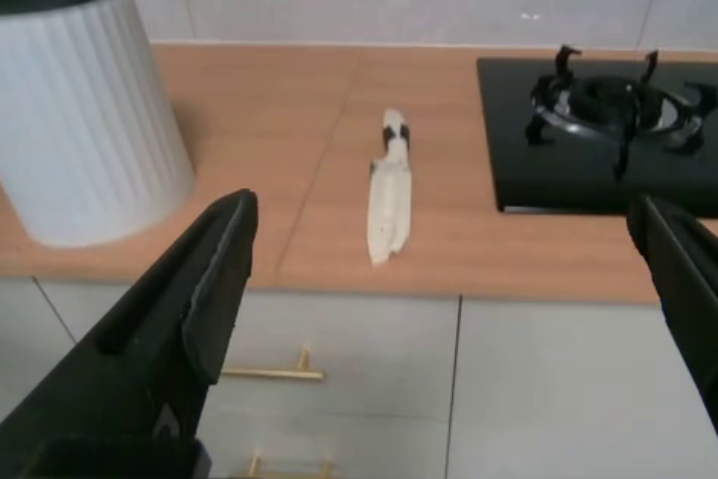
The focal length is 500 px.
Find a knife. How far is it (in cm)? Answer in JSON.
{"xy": [390, 190], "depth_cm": 51.1}
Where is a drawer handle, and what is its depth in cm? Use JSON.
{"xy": [298, 373], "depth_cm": 51.2}
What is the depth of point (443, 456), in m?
0.682
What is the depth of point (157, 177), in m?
0.455
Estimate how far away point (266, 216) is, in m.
0.493
